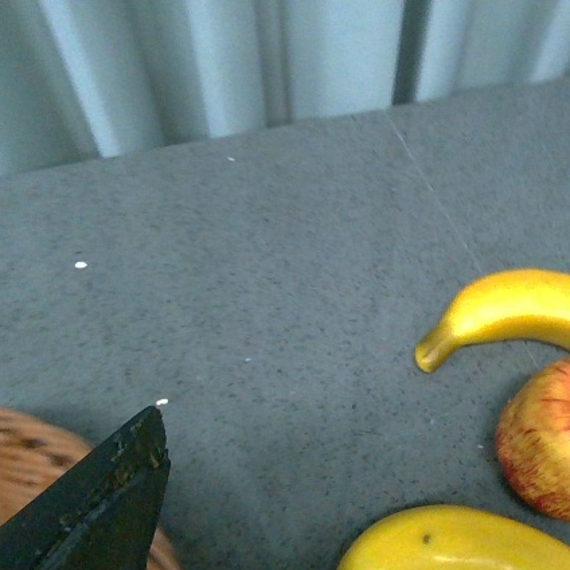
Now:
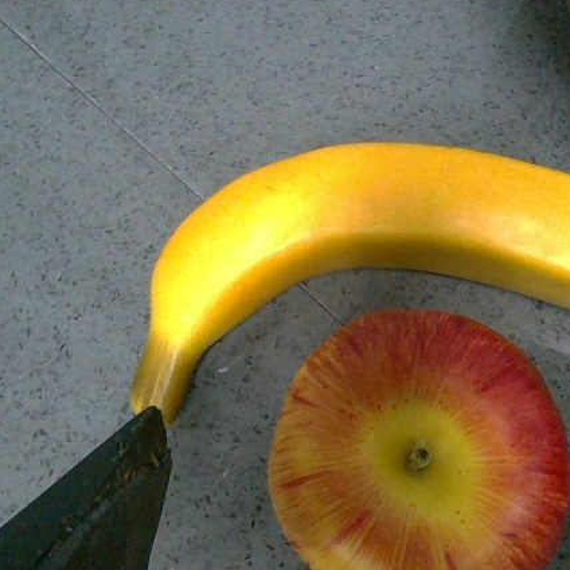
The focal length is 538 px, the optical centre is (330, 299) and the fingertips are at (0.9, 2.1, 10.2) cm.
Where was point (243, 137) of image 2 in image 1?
[514, 250]
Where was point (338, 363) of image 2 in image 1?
out of view
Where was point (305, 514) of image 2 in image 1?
[552, 413]
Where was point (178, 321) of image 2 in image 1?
[462, 322]
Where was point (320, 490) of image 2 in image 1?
[563, 407]
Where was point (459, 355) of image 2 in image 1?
out of view
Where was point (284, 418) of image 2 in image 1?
[548, 375]
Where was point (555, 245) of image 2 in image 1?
out of view
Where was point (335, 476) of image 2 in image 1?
out of view
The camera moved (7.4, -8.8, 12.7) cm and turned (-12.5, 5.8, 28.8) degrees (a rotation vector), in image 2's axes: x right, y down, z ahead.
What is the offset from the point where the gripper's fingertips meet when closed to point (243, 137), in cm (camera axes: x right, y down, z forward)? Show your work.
In image 1: (514, 250)
Lens distortion: small
Without the rotation = (514, 250) rotated by (12.5, -5.8, -28.8) degrees = (389, 61)
Disparity in x = 389 − 243 = 146 px
Pixels from centre = 389 − 330 = 59 px
Depth = (focal length × move right − pixels from centre × move ahead) / disparity = (538 × 7.4 − 59 × 12.7) / 146 = (3981.2 − 749.3) / 146 = 3231.9 / 146 = 22.1 cm
Right of the camera = (x − centre x) × depth / focal length = (243 − 330) × 22.1 / 538 = -3.6 cm
Down from the camera = (y − centre y) × depth / focal length = (137 − 299) × 22.1 / 538 = -6.7 cm
From the fingertips = (right, down, depth) − fingertips = (-3.6, -6.7, 22.1) − (0.9, 2.1, 10.2) = (-4.5, -8.8, 11.9) cm
Between the fingers? no
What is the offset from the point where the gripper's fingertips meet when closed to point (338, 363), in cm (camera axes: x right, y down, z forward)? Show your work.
In image 1: out of view, so can't triangulate
Depth ≈ 11.5 cm
Right of the camera = (x − centre x) × depth / focal length = (338 − 330) × 11.5 / 538 = 0.2 cm
Down from the camera = (y − centre y) × depth / focal length = (363 − 299) × 11.5 / 538 = 1.4 cm
From the fingertips = (right, down, depth) − fingertips = (0.2, 1.4, 11.5) − (0.9, 2.1, 10.2) = (-0.7, -0.7, 1.3) cm
Between the fingers? no
